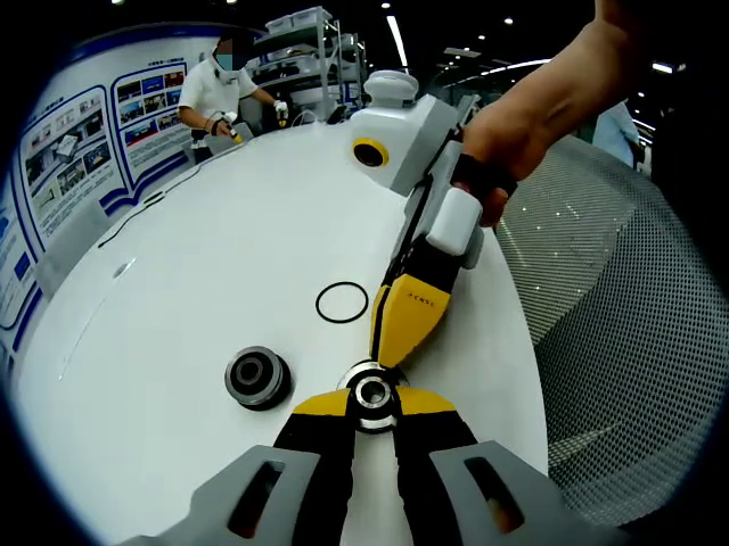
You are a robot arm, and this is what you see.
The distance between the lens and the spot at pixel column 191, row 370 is 15 centimeters.
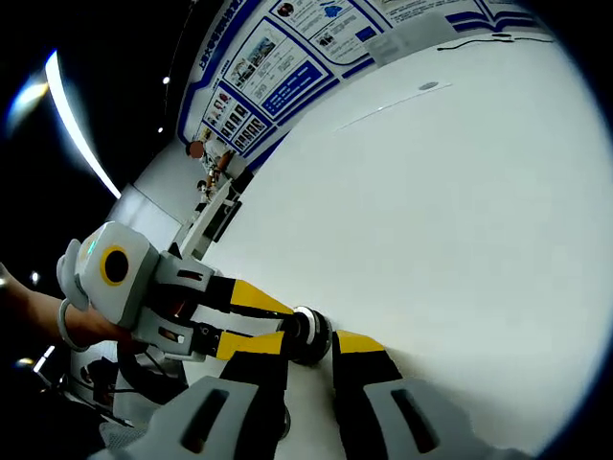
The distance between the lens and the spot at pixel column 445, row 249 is 11 centimeters.
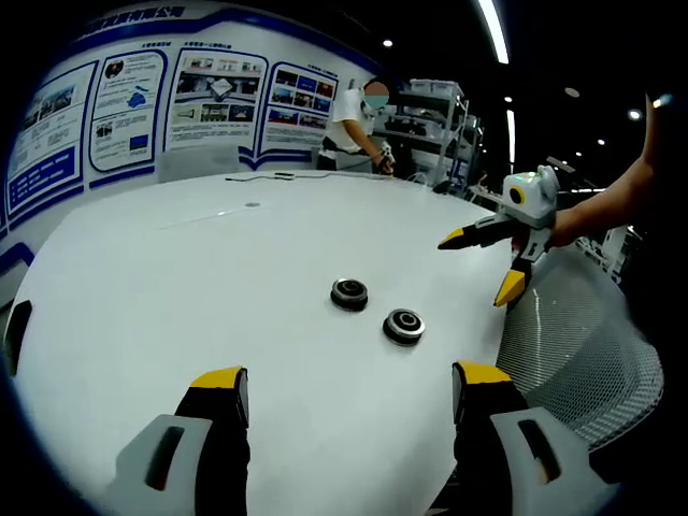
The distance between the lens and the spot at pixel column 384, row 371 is 19 centimeters.
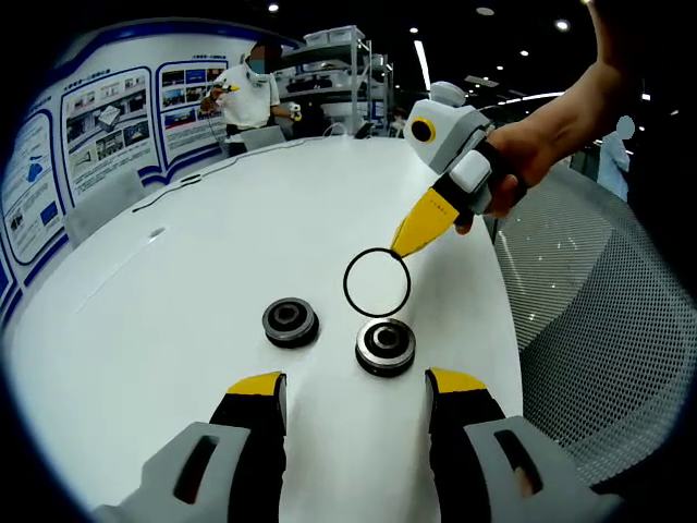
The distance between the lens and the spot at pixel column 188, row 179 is 71 centimeters.
